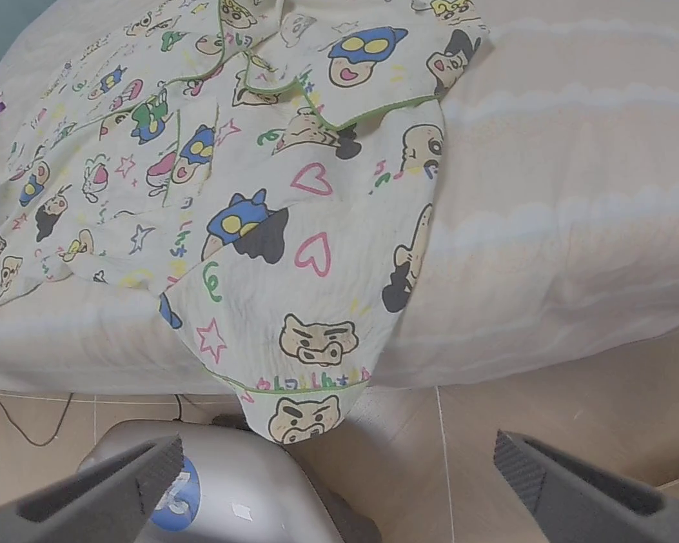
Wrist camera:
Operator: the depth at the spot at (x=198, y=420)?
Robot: 60.7 cm
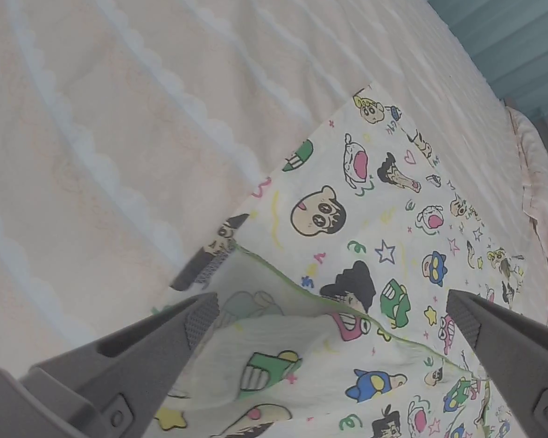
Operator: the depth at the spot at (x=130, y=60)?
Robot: 15.7 cm
